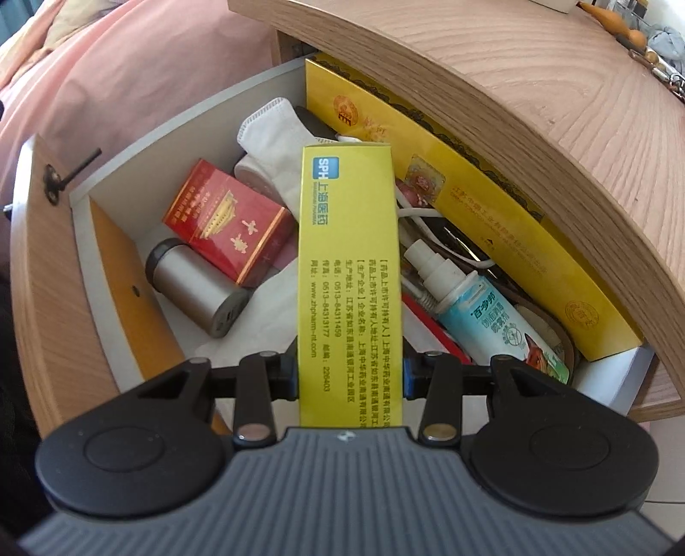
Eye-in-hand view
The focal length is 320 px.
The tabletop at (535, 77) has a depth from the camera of 3.8 inches.
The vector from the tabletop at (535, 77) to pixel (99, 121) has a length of 13.0 inches.
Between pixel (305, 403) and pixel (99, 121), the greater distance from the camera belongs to pixel (99, 121).
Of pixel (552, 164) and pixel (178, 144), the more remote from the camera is pixel (178, 144).
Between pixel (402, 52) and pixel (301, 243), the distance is 3.4 inches.
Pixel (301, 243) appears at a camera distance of 4.4 inches.
